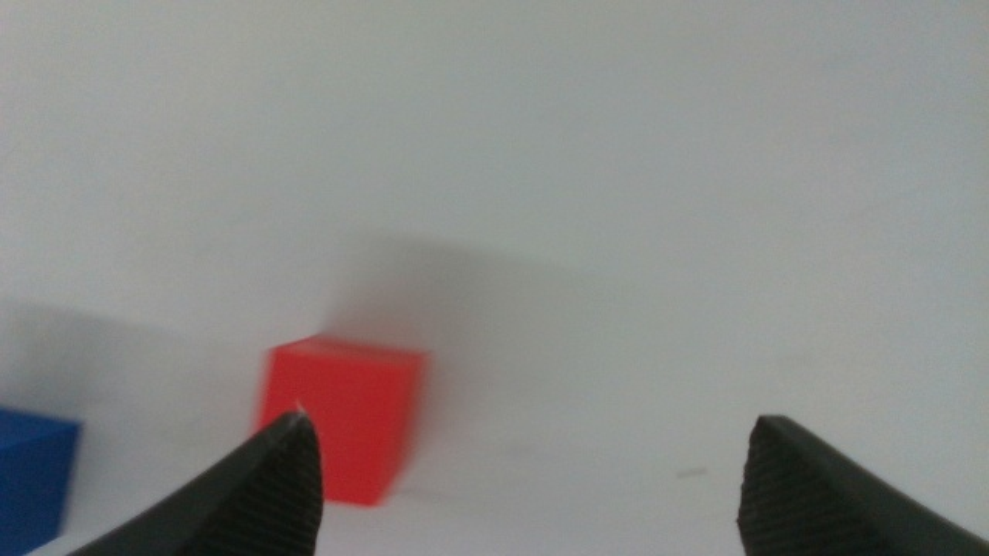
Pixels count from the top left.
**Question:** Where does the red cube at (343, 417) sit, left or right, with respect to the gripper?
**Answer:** left

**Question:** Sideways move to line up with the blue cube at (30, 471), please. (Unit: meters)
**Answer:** left by 0.186 meters

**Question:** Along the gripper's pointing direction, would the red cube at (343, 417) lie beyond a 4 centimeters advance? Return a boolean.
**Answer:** true

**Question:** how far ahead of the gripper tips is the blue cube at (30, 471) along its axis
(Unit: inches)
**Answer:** 5.0 inches

